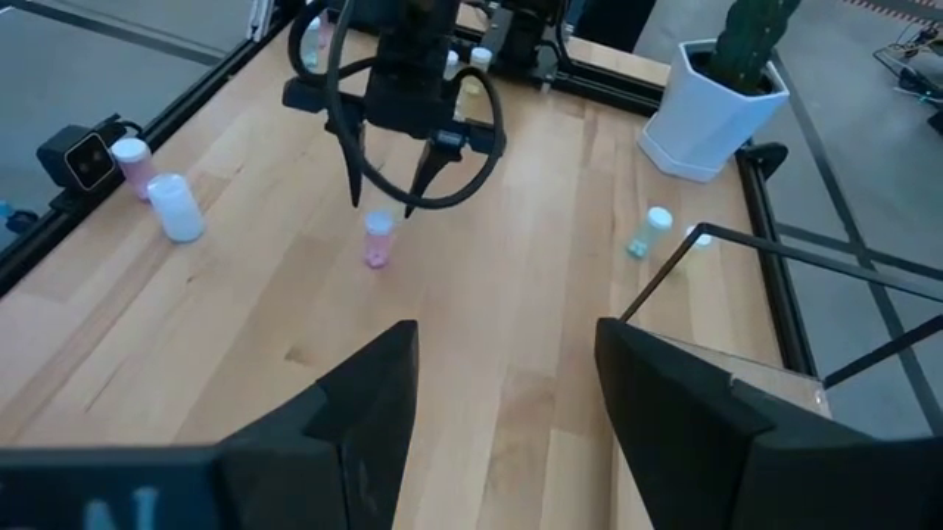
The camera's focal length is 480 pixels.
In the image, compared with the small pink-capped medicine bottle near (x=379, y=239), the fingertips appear lower.
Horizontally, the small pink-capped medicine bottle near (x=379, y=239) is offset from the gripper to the left.
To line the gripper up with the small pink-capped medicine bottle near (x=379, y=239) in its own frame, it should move 94 millimeters to the left and 79 millimeters down.
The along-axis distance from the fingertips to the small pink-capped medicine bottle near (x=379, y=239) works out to 328 millimeters.
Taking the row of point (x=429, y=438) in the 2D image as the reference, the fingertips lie above it.
